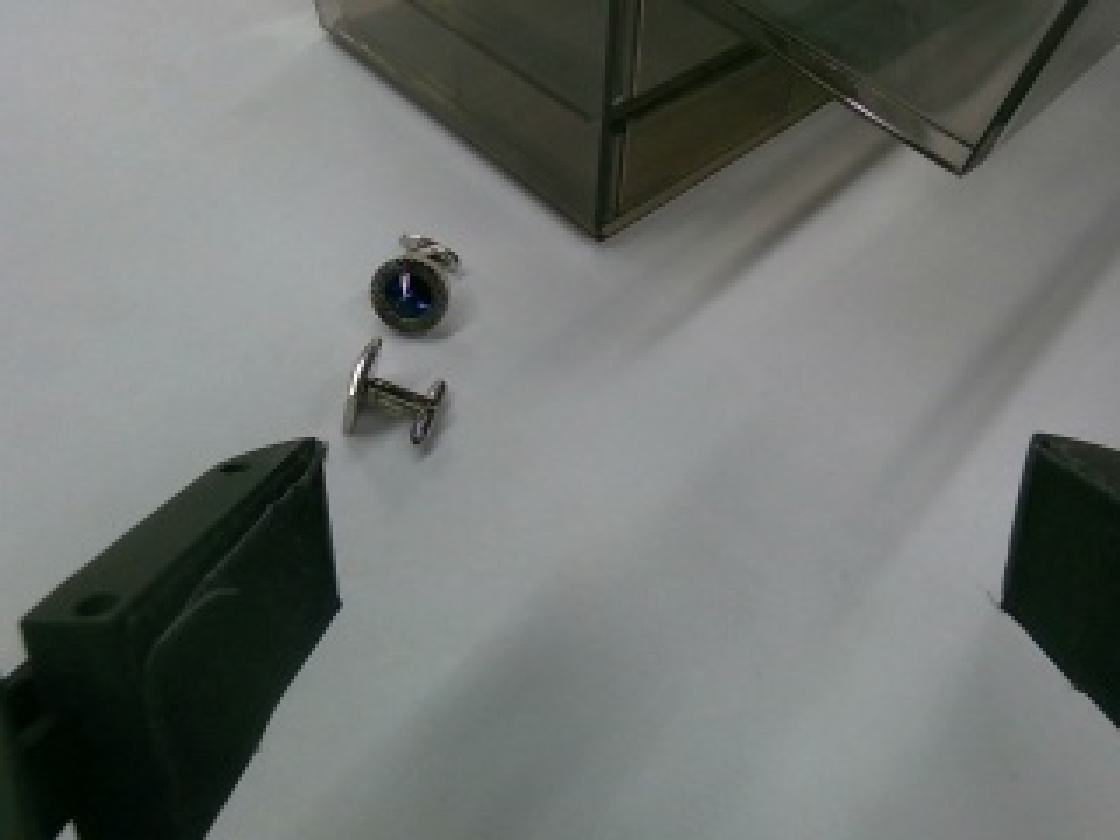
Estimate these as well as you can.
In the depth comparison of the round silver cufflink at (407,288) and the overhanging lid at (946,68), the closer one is the overhanging lid.
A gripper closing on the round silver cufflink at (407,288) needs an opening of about 1.7 centimetres.
